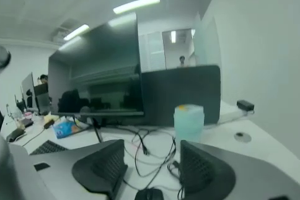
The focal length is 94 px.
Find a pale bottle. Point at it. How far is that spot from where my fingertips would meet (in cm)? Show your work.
Where the fingertips would meet: pixel (145, 138), depth: about 10.7 cm
Pale bottle: pixel (189, 121), depth: about 23.9 cm
Ahead = object depth - fingertip depth = 23.9 - 10.7 = 13.2 cm
Right of the fingertips: about 10.9 cm
Down from the fingertips: about 1.9 cm
Distance = sqrt(ahead^2 + right^2 + down^2) = sqrt(13.2^2 + 10.9^2 + 1.9^2) = 17.2 cm
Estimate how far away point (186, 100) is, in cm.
39.2
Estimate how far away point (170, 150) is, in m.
0.287
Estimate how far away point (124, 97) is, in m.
0.353
